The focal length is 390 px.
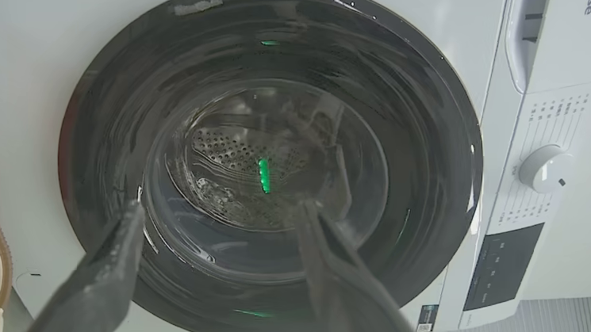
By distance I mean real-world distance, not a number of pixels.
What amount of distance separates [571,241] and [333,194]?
1.336 ft

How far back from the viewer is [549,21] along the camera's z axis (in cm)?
43.1

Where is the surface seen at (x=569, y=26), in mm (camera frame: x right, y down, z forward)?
(272, -140, 439)

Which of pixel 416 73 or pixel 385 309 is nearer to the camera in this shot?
pixel 385 309

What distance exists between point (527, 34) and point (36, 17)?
1.677ft

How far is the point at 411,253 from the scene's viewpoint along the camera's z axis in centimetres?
51.1

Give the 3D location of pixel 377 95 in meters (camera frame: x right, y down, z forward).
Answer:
(0.083, -0.074, 0.432)

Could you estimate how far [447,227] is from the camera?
48.5 cm

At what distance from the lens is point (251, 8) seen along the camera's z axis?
0.373 metres

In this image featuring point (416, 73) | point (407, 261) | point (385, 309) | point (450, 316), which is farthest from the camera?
point (450, 316)

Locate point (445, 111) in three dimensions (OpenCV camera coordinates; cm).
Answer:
(14.8, -5.5, 42.5)

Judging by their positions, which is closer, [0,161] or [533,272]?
[0,161]

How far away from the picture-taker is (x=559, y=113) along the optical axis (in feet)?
1.611

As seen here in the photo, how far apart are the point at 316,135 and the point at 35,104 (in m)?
0.352

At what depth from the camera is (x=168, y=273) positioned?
535 millimetres

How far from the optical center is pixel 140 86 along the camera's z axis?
40.5cm

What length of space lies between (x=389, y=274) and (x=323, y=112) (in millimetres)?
230

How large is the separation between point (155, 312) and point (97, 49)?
1.238 ft

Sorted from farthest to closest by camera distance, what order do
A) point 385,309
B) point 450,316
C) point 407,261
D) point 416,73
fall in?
point 450,316 > point 407,261 > point 416,73 > point 385,309

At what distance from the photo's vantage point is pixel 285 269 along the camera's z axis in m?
0.572

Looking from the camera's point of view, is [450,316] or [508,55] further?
[450,316]

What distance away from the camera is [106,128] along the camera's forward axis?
0.424 m

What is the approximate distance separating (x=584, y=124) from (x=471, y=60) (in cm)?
18.1
